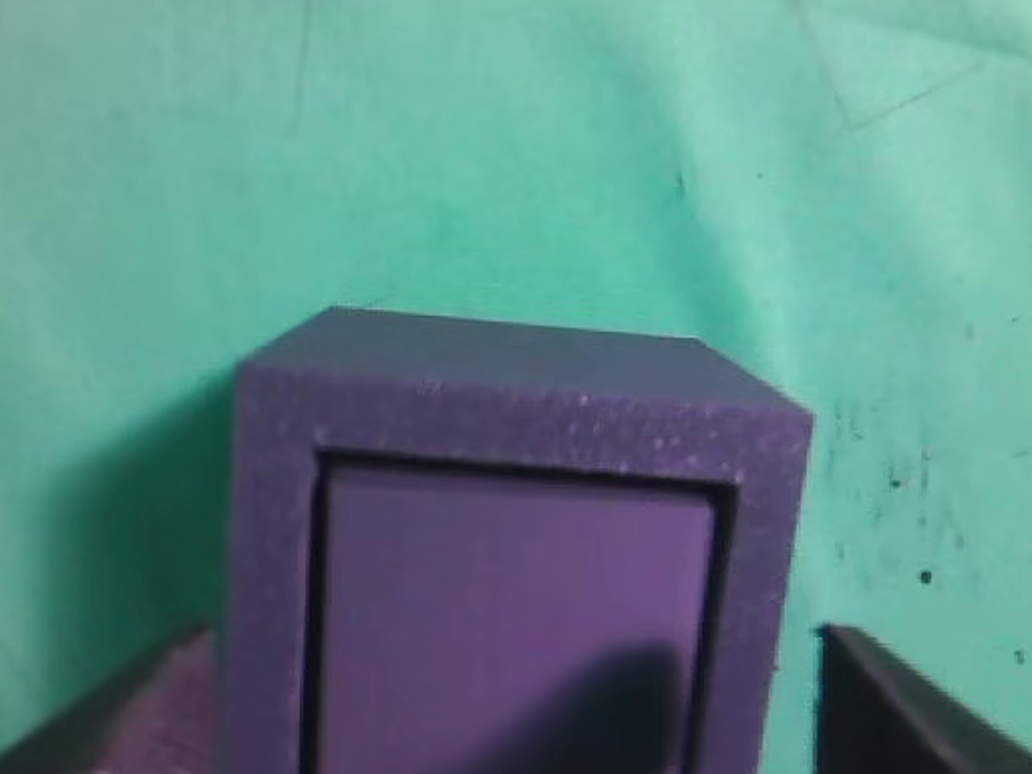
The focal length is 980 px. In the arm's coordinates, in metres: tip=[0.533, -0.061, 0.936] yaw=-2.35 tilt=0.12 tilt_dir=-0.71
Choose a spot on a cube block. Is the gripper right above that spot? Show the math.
Cube block: pixel (491, 565)
Going straight down, the gripper lands at: (506, 536)
Error right in the picture ≈ -0.003 m
Error up in the picture ≈ -0.004 m
Picture right, in the arm's axes = (cos(yaw), sin(yaw)) = (cos(-2.35), sin(-2.35)) = (-0.703, -0.711)
Picture up, in the arm's axes = (-sin(yaw), cos(yaw)) = (0.711, -0.703)
Move = error right × picture right + error up × picture up = -0.003 × (-0.703, -0.711) + (-0.004) × (0.711, -0.703) = (-0.001, 0.005) m
Target = tip + move = (0.533, -0.061) + (-0.001, 0.005) = (0.532, -0.056) m
Length of the move = √((-0.001)² + 0.005²) = 0.005 m
Lined up (within 0.02 m)? 0.005 < 0.02, so yes
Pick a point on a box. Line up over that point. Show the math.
Box: pixel (513, 646)
Going straight down, the gripper lands at: (506, 536)
Error right in the picture ≈ 0.001 m
Error up in the picture ≈ -0.016 m
Picture right, in the arm's axes = (cos(yaw), sin(yaw)) = (cos(-2.35), sin(-2.35)) = (-0.703, -0.711)
Picture up, in the arm's axes = (-sin(yaw), cos(yaw)) = (0.711, -0.703)
Move = error right × picture right + error up × picture up = 0.001 × (-0.703, -0.711) + (-0.016) × (0.711, -0.703) = (-0.012, 0.011) m
Target = tip + move = (0.533, -0.061) + (-0.012, 0.011) = (0.521, -0.050) m
Length of the move = √((-0.012)² + 0.011²) = 0.016 m
Lined up already (within 0.02 m)? 0.016 < 0.02, so yes
